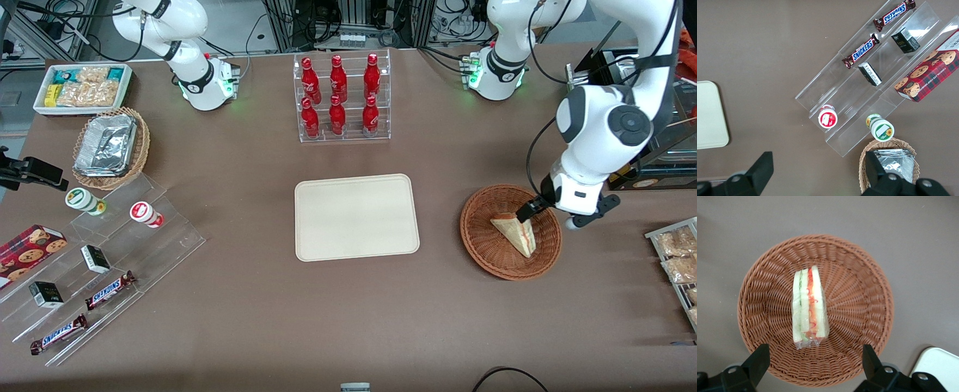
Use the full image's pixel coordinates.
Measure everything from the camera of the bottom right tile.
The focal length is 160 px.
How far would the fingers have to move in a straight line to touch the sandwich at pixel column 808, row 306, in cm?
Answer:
Roughly 9.5 cm.
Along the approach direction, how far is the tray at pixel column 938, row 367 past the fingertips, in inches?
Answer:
Estimated 7.4 in.
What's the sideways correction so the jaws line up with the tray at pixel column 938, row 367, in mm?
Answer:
272 mm right to line up with the tray at pixel column 938, row 367.
